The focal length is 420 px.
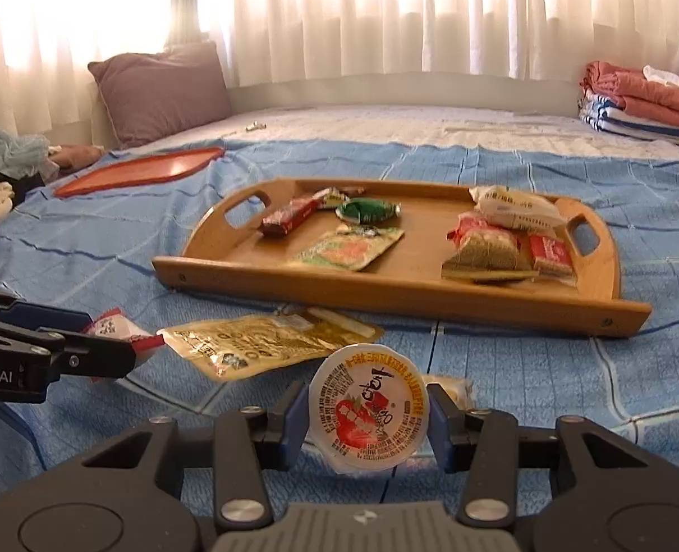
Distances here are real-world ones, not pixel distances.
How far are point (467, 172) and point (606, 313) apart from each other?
15.48 inches

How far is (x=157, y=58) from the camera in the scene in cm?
135.1

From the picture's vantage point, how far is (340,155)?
2.382 feet

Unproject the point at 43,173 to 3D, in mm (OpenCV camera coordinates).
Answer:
(-834, -292, 934)

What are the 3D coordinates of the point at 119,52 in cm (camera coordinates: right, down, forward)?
(-87.9, -88.1, 131.6)

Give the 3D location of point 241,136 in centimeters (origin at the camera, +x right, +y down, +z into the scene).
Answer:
(-28.4, -39.8, 112.9)

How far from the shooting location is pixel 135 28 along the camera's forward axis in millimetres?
1359

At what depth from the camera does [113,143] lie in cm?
132.0

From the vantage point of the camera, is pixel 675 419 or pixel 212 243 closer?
pixel 675 419

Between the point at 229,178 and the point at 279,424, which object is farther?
the point at 229,178

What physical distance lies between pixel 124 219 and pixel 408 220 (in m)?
0.374

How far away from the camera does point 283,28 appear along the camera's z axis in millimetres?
1570

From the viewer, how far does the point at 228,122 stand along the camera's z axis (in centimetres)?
152.5

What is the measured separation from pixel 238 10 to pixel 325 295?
5.943 ft

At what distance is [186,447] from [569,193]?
0.581m

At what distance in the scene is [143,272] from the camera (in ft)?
1.157

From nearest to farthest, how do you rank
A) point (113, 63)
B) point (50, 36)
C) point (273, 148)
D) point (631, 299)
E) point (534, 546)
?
point (534, 546) < point (631, 299) < point (273, 148) < point (50, 36) < point (113, 63)

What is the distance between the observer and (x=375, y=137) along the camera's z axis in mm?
938

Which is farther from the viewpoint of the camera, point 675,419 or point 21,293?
point 21,293

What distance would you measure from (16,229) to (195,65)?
1.250 meters

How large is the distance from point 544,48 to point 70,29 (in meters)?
1.744

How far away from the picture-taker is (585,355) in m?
0.221

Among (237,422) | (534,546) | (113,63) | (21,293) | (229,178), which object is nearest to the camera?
(534,546)
